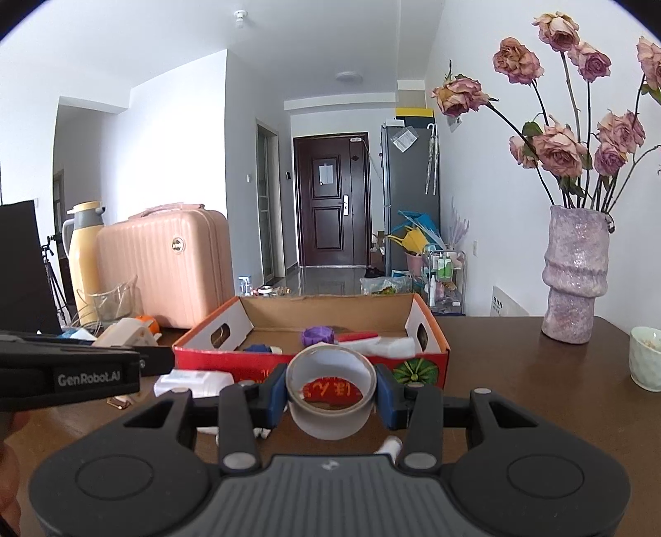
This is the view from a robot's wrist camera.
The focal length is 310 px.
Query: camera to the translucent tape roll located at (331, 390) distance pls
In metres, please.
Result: 0.333 metres
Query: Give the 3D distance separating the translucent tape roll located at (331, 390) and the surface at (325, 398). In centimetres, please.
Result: 1.3 centimetres
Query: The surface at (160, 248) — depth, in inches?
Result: 20.0 inches
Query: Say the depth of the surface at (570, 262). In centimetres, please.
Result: 39.5 centimetres
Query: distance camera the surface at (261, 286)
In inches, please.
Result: 141.8 inches
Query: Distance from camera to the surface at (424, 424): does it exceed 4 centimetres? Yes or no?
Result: Yes
